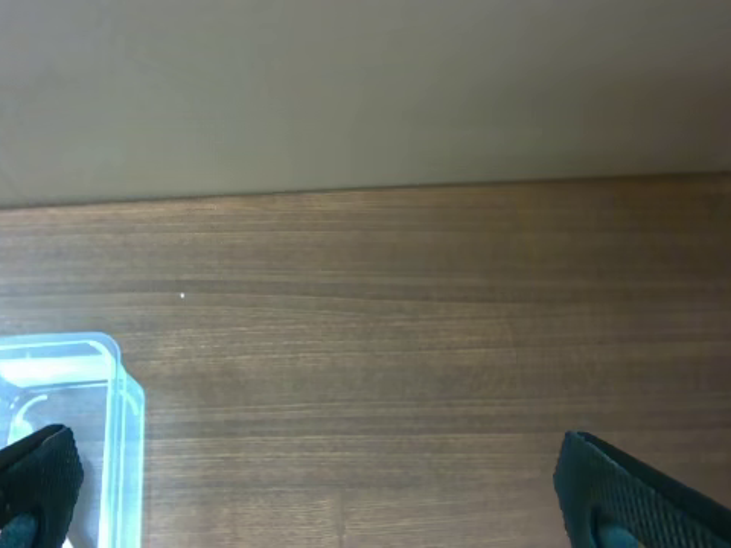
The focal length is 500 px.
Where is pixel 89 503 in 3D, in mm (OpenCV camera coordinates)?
(-215, 179, 363)

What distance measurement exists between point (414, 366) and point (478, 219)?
0.171 meters

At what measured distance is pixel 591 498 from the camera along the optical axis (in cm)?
8.7

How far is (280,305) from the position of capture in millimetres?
452

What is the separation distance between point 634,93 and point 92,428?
1.752ft

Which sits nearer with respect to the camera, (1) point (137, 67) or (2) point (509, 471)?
(1) point (137, 67)

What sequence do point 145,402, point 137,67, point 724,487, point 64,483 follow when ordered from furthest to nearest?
point 724,487
point 145,402
point 137,67
point 64,483

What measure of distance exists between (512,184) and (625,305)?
16.2cm

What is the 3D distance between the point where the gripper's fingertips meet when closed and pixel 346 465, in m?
0.329

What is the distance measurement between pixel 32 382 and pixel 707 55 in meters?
0.599

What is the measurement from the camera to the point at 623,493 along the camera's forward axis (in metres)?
0.079

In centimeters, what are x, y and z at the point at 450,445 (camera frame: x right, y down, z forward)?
(6.9, 14.2, 41.8)

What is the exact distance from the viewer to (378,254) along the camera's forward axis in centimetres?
48.6

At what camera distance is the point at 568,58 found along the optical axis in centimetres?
39.1

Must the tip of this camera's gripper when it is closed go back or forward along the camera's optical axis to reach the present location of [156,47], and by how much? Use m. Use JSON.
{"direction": "forward", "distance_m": 0.232}

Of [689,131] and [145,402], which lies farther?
[689,131]

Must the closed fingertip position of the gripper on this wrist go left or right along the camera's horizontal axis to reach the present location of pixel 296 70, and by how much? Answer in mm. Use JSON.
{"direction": "left", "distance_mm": 42}

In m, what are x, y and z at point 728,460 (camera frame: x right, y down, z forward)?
(0.303, 0.157, 0.444)

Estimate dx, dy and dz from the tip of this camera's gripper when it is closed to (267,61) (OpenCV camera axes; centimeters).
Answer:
(-6.2, -18.9, 25.7)

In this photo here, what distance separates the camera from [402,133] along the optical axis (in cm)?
44.7

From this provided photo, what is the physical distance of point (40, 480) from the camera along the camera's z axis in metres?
0.077

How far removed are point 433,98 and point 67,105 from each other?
290mm

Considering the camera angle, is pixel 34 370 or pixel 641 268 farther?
pixel 641 268

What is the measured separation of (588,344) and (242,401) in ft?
1.038

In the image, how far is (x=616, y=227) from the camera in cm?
53.4

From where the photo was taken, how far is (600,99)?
44.1 centimetres

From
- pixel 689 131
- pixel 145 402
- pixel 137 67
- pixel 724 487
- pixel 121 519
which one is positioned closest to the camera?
pixel 137 67
